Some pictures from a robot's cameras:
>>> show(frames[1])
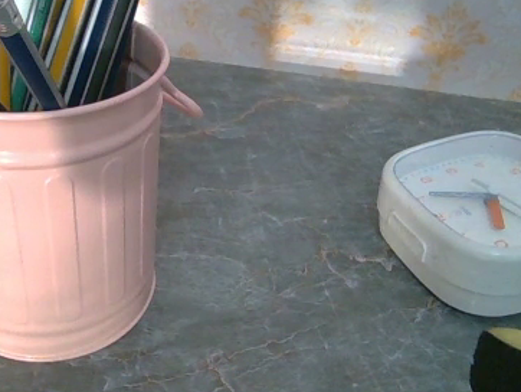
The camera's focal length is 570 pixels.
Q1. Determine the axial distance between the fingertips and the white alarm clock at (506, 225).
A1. 14.4 centimeters

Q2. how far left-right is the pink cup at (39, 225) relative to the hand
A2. Left 5.0 centimeters

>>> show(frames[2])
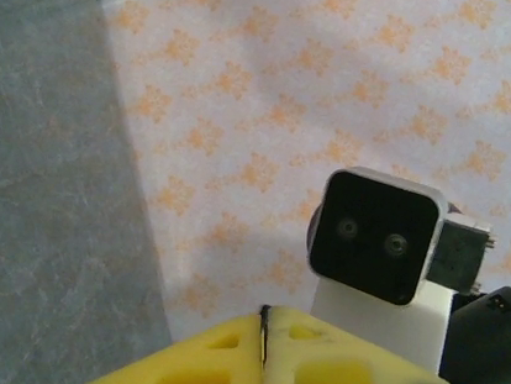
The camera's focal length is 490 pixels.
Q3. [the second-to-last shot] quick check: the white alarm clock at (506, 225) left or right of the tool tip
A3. Right

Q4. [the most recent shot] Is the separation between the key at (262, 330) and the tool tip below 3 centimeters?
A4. Yes

